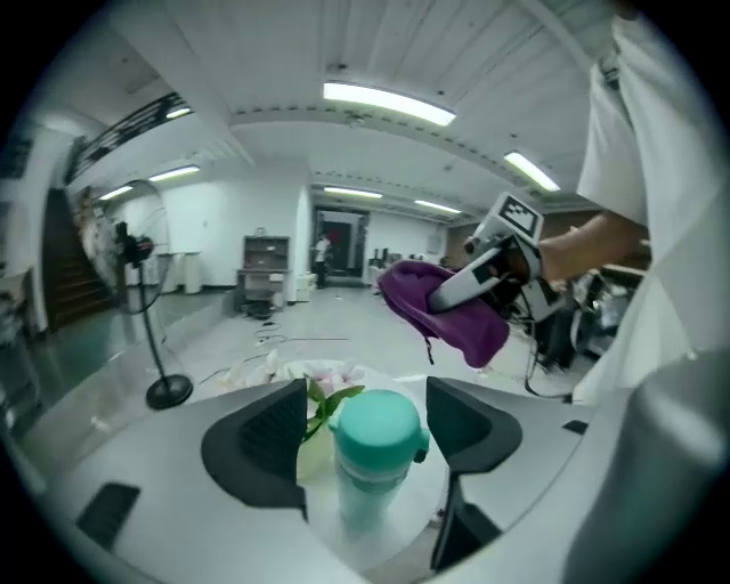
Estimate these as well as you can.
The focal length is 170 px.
Do you think the spot at pixel (275, 195) or the spot at pixel (373, 212) is closer to the camera? the spot at pixel (275, 195)
Work out how far the spot at pixel (373, 212) is from the spot at pixel (308, 321). 4.15 metres
I'm trying to tell which is farther from the camera, the spot at pixel (350, 203) or the spot at pixel (308, 321). the spot at pixel (350, 203)
How much is the distance from the spot at pixel (350, 203) to the spot at pixel (275, 195)? 2.57 metres
Not the pixel distance, the real one: how far is the spot at pixel (461, 226) from the spot at pixel (217, 316)? 6.72 metres
